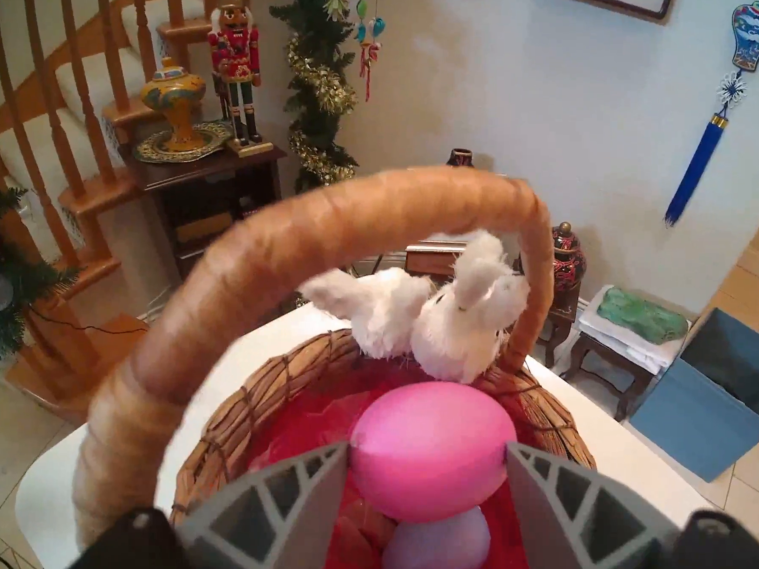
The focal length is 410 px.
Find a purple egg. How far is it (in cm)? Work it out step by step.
Pixel: (428, 559)
Endpoints: (382, 567), (489, 544)
Size in pixels = √((489 − 382)² + (567 − 544)²) = 109 px
Real size ≈ 5.0 cm
Depth = focal length × real size / size in pixels = 410 × 5.0 / 109 = 18.8 cm
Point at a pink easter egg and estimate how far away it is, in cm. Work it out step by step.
Pixel: (428, 442)
Endpoints: (422, 383), (443, 518)
Size in pixels = √((443 − 422)² + (518 − 383)²) = 137 px
Real size ≈ 4.1 cm
Depth = focal length × real size / size in pixels = 410 × 4.1 / 137 = 12.3 cm
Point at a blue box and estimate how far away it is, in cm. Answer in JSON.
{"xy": [715, 405], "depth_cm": 107.9}
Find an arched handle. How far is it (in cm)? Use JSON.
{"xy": [322, 229], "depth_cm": 6.5}
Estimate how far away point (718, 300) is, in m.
1.968
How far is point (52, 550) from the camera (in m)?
0.256
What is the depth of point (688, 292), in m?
1.295
